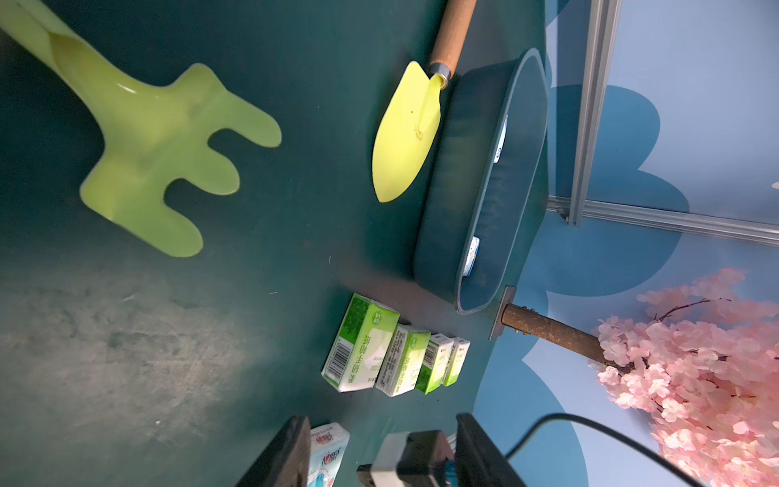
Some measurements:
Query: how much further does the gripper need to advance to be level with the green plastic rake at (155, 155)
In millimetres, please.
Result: 57
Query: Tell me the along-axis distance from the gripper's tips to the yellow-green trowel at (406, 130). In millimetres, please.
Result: 184
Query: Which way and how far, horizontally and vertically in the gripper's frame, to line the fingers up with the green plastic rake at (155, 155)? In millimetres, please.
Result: left 95, up 74
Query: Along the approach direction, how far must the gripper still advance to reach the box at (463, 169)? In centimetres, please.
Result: 20.1
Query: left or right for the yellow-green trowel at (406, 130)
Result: right
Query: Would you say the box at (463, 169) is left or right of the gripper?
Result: right
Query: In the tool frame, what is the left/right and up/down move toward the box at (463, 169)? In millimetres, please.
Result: right 75, up 44
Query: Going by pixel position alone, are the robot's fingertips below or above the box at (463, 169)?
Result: below
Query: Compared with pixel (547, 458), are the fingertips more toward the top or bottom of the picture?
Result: top
